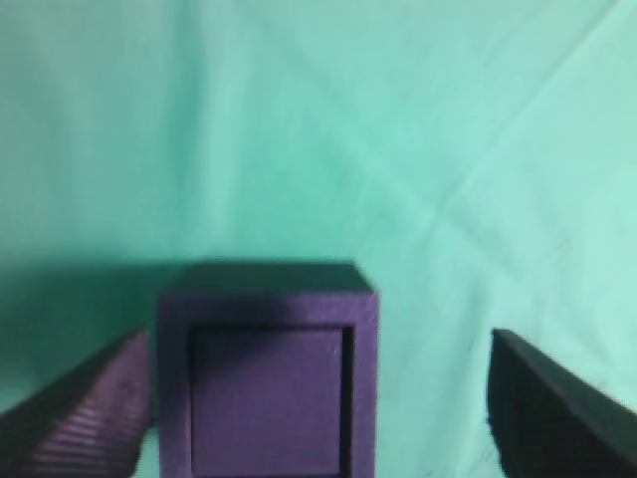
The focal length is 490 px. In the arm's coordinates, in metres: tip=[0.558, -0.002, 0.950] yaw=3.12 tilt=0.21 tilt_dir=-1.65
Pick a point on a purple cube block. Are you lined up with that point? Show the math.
Purple cube block: at (267, 400)
Where the gripper would land: (307, 215)
Offset right in the image: about -0.016 m
Offset up in the image: about -0.051 m
Image right, in the arm's axes = (cos(yaw), sin(yaw)) = (cos(3.12), sin(3.12)) = (-1.000, 0.022)
Image up, in the arm's axes = (-sin(yaw), cos(yaw)) = (-0.022, -1.000)
Move = offset right * image right + offset up * image up = -0.016 * (-1.000, 0.022) + (-0.051) * (-0.022, -1.000) = (0.017, 0.051) m
New position = tip + move = (0.558, -0.002) + (0.017, 0.051) = (0.575, 0.049) m
Length of the move = sqrt(0.017^2 + 0.051^2) = 0.054 m
Lined up (within 0.02 m)? 0.054 >= 0.02, so no
